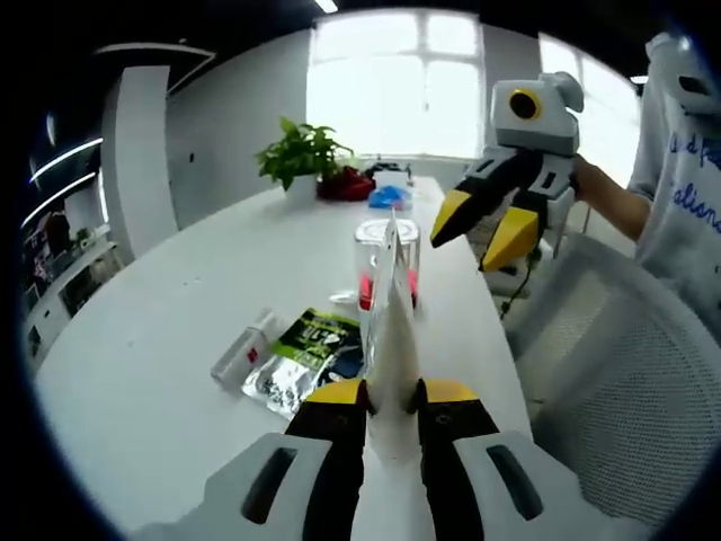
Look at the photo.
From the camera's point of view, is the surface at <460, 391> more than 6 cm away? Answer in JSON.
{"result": true}
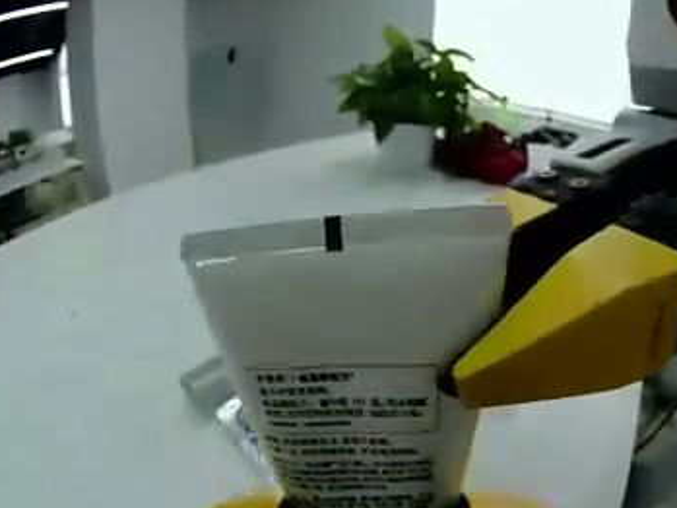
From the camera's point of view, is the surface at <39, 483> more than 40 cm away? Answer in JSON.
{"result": false}
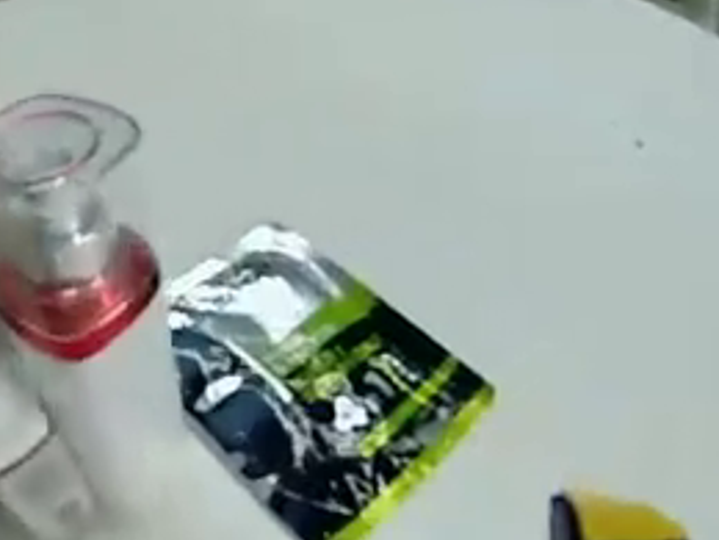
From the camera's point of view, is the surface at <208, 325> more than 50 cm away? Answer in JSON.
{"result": false}
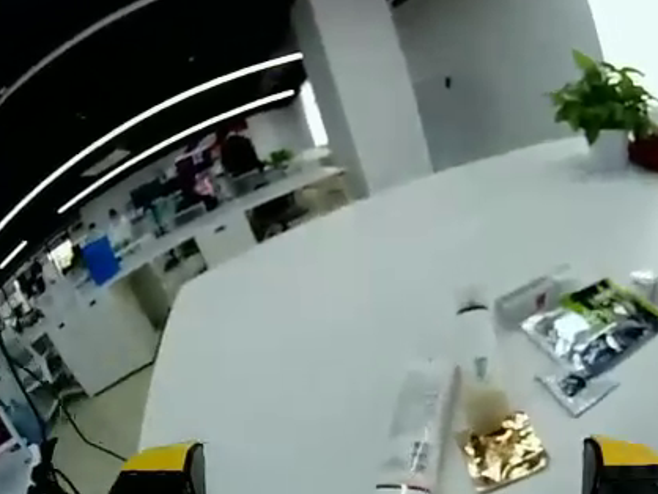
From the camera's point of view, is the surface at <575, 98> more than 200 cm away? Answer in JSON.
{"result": false}
